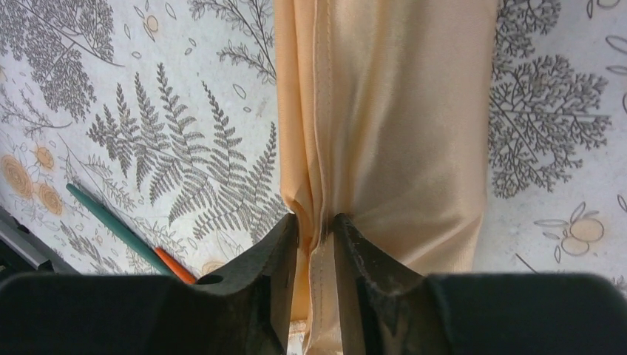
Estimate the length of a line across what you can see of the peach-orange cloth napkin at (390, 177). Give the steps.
Real size ≈ 8.1 cm
Endpoints: (281, 177), (486, 177)
Size in the image = 486 − 281 = 205 px
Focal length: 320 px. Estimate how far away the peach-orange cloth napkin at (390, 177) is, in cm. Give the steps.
Distance from the camera = focal length × real size ÷ size in the image = 320 × 8.1 ÷ 205 = 12.6 cm
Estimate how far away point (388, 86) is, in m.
0.118
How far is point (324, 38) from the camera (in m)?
0.117
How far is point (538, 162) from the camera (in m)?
0.116
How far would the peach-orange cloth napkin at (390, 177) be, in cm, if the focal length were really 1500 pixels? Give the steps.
Distance from the camera = focal length × real size ÷ size in the image = 1500 × 8.1 ÷ 205 = 59.3 cm
